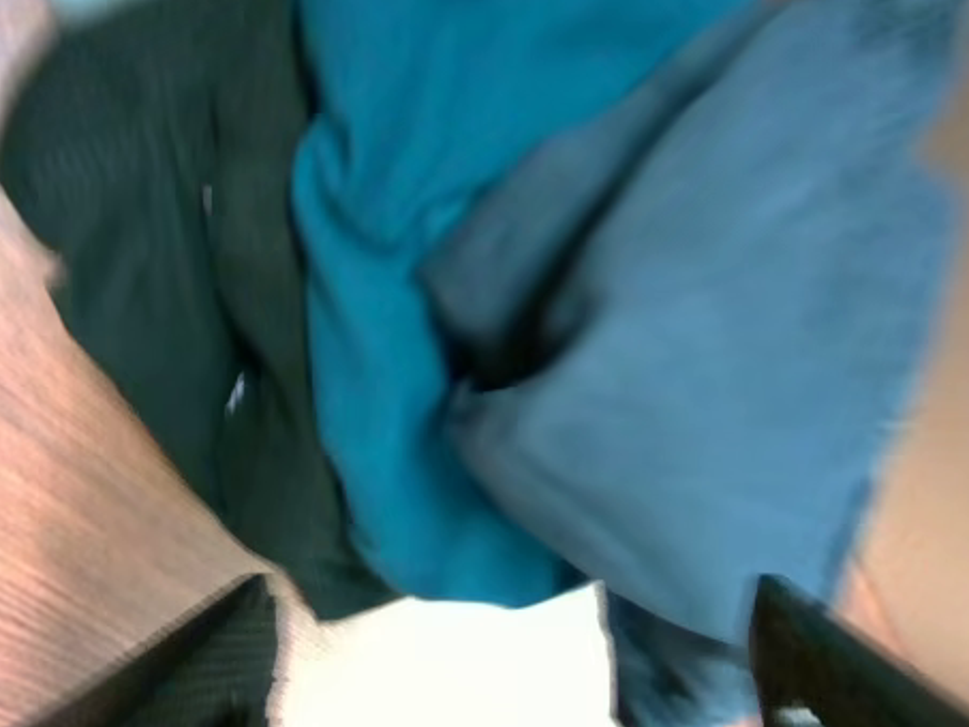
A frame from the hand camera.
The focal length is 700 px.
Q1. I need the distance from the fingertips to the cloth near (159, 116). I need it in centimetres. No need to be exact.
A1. 18 cm

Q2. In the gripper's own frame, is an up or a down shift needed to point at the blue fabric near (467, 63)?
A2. up

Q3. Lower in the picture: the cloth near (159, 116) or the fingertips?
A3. the fingertips

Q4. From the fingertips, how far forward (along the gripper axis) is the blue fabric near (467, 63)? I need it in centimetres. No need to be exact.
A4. 14 cm

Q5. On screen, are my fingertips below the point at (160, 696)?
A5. no

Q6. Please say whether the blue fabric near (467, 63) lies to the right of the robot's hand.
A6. no

